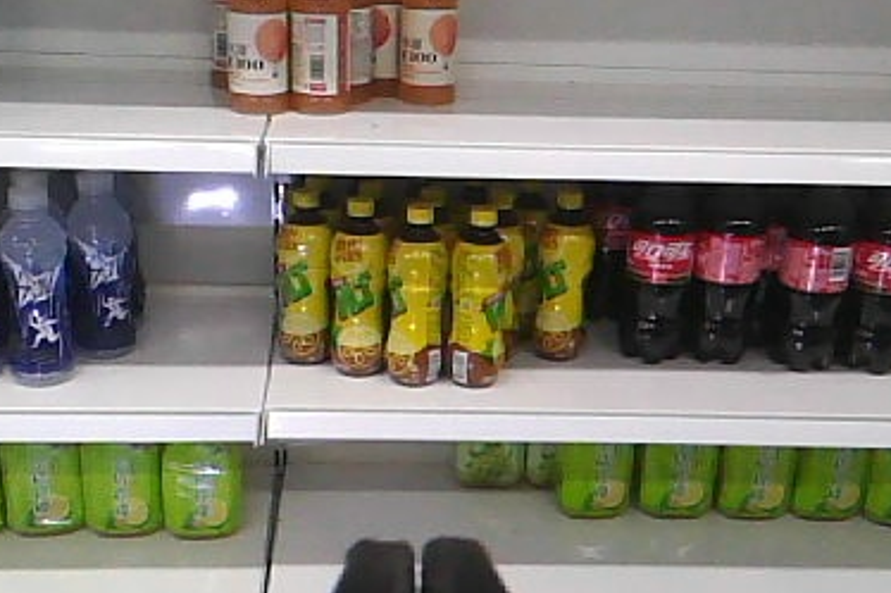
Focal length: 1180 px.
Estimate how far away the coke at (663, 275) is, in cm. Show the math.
Actual span ≈ 7.7 cm
Endpoints: (624, 270), (690, 279)
Span in the image = √((690 − 624)² + (279 − 270)²) = 67 px
Distance from the camera = focal length × actual span / span in the image = 1180 × 7.7 / 67 = 135.6 cm
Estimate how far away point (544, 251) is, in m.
1.367
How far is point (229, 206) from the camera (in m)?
1.555
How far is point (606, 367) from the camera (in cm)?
140.2
